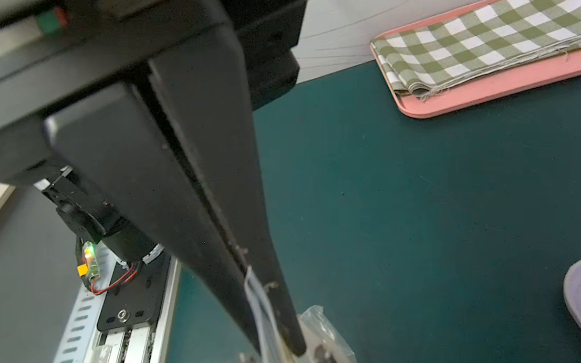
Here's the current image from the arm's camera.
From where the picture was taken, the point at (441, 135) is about 18 in away.
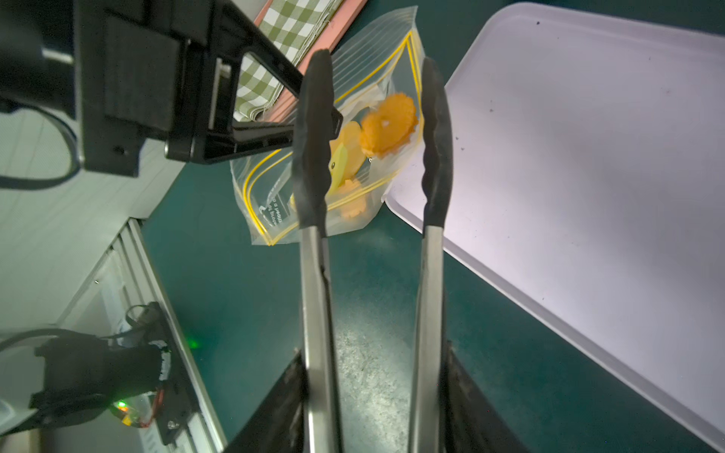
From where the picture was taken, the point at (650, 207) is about 9 in away.
